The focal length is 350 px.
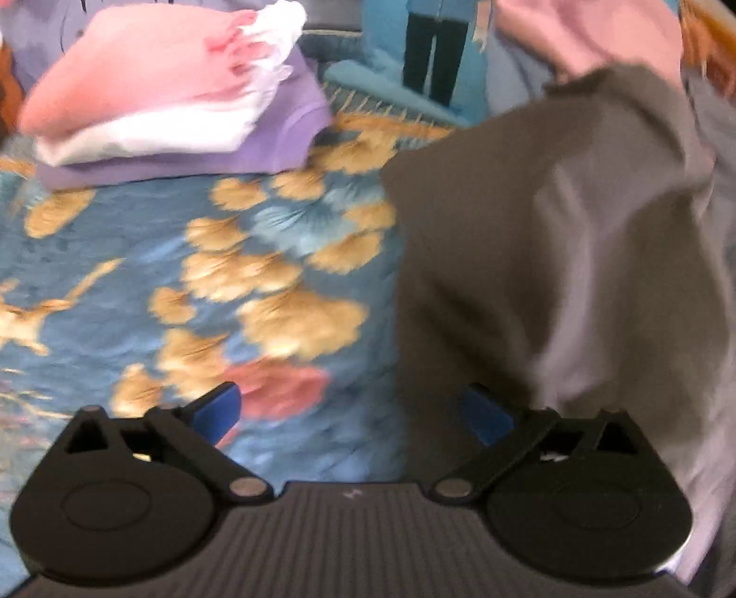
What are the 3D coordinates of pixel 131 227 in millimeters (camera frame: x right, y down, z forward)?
(-166, -50, 201)

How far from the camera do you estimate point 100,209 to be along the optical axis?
0.21m

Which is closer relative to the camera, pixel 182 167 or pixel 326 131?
pixel 182 167

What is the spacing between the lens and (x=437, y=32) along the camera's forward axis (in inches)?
9.26

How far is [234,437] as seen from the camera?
0.15 metres

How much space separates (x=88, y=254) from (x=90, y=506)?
22.2 cm

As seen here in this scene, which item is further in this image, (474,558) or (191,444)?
(191,444)

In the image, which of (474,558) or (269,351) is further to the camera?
(269,351)

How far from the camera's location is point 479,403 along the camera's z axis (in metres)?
0.11

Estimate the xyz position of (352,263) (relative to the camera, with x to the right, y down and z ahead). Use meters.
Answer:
(-0.009, -0.022, 0.209)

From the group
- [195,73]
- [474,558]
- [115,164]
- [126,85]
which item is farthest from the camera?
[115,164]

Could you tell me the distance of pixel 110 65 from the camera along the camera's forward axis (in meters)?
0.14

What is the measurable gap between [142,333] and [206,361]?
1.80 inches

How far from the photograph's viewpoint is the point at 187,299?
0.18 meters

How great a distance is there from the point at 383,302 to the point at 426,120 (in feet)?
0.63

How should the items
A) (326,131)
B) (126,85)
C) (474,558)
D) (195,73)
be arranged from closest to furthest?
1. (474,558)
2. (126,85)
3. (195,73)
4. (326,131)

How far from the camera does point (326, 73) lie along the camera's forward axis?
0.970ft

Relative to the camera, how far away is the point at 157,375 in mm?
161

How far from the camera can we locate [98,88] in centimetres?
13.7

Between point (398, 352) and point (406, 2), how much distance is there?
0.30 m

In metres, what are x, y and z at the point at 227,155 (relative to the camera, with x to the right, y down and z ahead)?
(-0.097, -0.100, 0.215)

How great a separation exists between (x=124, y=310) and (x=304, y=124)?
0.609 feet

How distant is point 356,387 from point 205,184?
177mm
